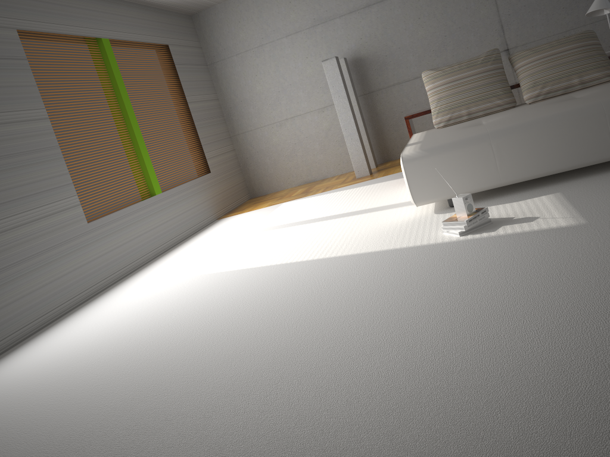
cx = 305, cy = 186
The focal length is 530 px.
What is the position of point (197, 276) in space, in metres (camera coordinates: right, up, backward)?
(-0.92, -0.77, -4.51)

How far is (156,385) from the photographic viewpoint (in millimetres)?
2543

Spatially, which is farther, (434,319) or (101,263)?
(101,263)

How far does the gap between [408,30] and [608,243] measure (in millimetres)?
5723

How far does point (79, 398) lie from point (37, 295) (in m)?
2.04

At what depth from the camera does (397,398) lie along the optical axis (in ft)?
5.95

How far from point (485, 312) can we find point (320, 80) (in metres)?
6.35

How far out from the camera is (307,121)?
27.4ft

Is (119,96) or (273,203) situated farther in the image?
(273,203)

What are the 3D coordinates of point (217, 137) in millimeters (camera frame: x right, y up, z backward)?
(-1375, 777, -8296)

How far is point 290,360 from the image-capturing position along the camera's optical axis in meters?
2.36

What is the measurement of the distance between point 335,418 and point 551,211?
217 centimetres

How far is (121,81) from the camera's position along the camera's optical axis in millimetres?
6276

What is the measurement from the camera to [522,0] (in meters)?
7.21

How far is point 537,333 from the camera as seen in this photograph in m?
1.95

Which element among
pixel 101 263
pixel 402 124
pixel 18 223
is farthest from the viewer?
pixel 402 124

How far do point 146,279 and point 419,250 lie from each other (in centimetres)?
283

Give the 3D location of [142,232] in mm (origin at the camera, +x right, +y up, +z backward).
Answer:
(-1826, -517, -5922)

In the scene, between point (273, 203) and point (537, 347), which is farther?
point (273, 203)

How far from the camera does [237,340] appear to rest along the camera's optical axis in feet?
9.15

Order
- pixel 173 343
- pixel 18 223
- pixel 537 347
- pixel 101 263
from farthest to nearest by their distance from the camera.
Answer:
pixel 101 263
pixel 18 223
pixel 173 343
pixel 537 347

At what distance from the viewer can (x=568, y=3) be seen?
7077 mm

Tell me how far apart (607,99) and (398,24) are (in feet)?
14.6
